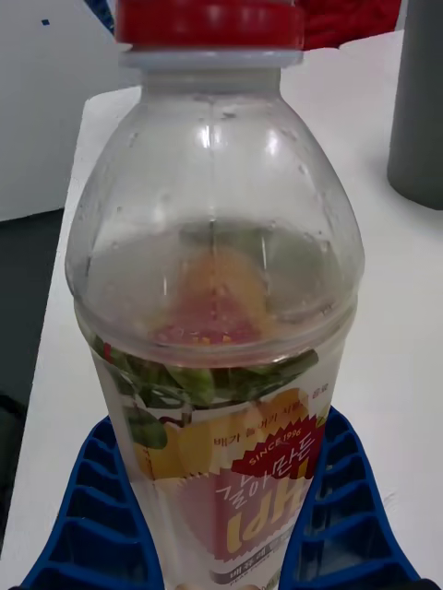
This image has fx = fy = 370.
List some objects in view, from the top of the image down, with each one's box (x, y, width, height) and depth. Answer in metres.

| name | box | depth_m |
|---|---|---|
| red fabric | [305, 0, 96, 50] | 1.047 |
| gray cylindrical container | [388, 0, 55, 210] | 0.392 |

